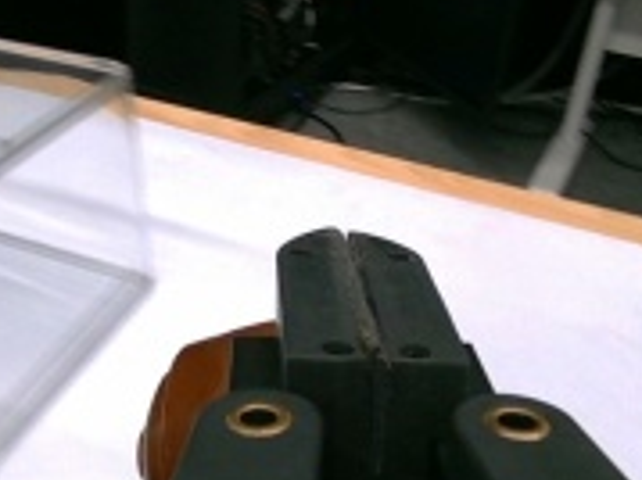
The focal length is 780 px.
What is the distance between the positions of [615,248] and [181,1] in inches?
49.82

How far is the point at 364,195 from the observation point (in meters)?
0.446

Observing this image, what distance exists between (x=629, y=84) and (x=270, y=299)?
6.240 feet

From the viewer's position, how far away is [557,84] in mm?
1971

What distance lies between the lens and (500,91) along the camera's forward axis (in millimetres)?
1669

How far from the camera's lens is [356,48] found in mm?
2083

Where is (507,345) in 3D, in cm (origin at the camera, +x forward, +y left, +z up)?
(35.2, -8.3, -4.8)

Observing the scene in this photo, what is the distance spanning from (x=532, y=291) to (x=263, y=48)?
152.4cm

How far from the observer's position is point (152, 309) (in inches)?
14.12

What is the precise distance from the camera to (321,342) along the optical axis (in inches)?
3.34

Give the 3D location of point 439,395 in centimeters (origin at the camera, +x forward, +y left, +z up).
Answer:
(8.1, -1.2, -1.6)

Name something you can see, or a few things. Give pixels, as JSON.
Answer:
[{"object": "brown capsule", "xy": [191, 395]}]

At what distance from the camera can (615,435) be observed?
1.028ft

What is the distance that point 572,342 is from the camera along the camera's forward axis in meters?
0.358

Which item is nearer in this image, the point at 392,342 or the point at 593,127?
the point at 392,342

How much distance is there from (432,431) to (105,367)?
0.884 ft

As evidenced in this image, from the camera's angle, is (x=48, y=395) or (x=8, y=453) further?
(x=48, y=395)

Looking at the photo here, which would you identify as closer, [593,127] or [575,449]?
[575,449]
